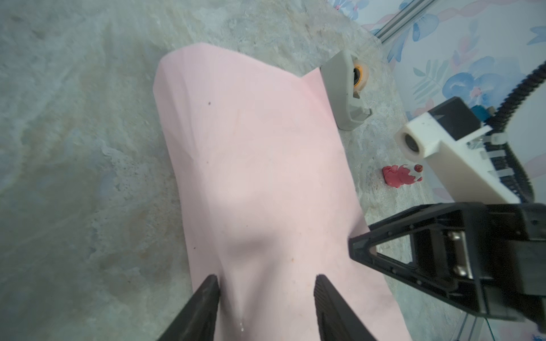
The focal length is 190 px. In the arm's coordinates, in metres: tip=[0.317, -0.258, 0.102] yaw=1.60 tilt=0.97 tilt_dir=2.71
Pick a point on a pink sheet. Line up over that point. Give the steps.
Pink sheet: at (272, 213)
Spot straight below the gripper: (258, 279)
Gap right in the picture ≈ 0.009 m
Gap up in the picture ≈ 0.034 m
Picture right, in the arm's axes = (cos(yaw), sin(yaw)) = (cos(1.60), sin(1.60)) = (-0.029, 1.000)
Picture up, in the arm's axes = (-sin(yaw), cos(yaw)) = (-1.000, -0.029)
Move = gap right · picture right + gap up · picture up = 0.009 · (-0.029, 1.000) + 0.034 · (-1.000, -0.029) = (-0.034, 0.008) m
New position = tip + move = (0.317, -0.258) + (-0.034, 0.008) = (0.283, -0.250) m
Length of the move = √((-0.034)² + 0.008²) = 0.035 m
Lined up before the move (within 0.02 m)? 0.035 ≥ 0.02, so no
